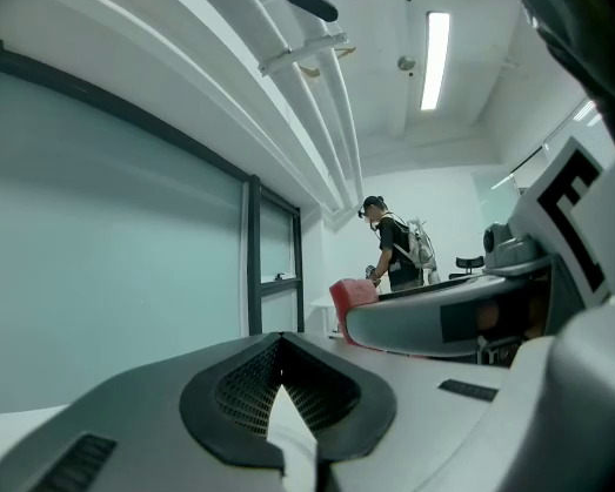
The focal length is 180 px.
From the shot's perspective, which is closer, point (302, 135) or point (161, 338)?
point (161, 338)

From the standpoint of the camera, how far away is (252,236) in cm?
121.1

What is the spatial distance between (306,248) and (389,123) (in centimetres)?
247.3

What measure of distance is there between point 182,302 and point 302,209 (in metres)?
1.65

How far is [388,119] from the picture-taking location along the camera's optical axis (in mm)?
2431

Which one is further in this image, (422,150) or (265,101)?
(422,150)

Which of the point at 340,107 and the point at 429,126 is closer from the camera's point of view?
the point at 340,107

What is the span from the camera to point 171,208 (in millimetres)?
708

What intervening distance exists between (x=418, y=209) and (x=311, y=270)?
1.93 metres

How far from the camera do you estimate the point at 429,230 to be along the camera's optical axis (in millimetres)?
2471

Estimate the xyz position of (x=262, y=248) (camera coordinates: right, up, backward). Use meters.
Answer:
(-0.373, -0.019, -1.463)

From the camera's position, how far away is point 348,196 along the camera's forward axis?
2414 millimetres

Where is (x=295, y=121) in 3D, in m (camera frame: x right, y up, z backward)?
(-0.062, 0.903, -1.148)

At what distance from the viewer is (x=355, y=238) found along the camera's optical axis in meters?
2.84

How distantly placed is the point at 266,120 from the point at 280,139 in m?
0.20

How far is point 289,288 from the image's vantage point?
6.254 feet

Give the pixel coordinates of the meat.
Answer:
[353,300]

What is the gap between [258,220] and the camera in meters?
1.26
